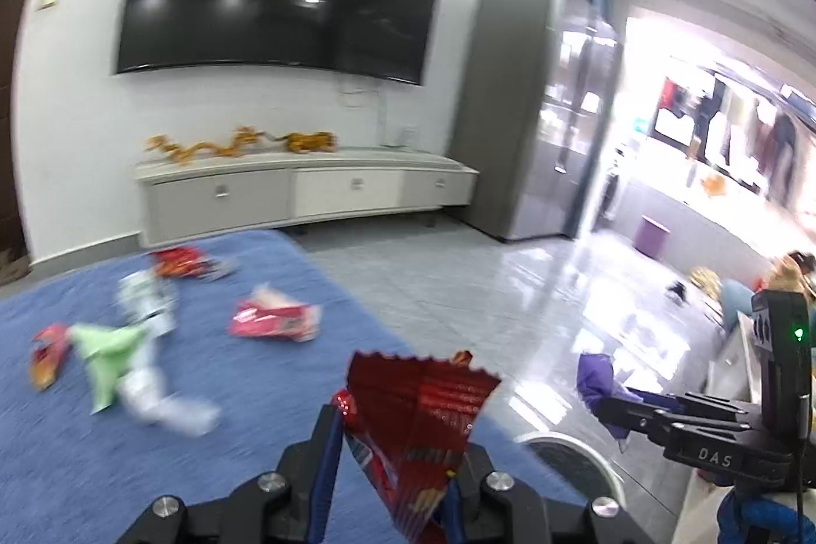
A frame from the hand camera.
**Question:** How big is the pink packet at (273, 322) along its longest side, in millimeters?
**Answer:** 82 mm.

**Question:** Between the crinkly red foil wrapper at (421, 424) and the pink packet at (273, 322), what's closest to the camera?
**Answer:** The crinkly red foil wrapper.

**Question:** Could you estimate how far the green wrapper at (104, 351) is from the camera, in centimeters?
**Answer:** 22.1 cm.

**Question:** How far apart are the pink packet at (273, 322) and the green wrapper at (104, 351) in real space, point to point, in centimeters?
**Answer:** 15.8 cm.

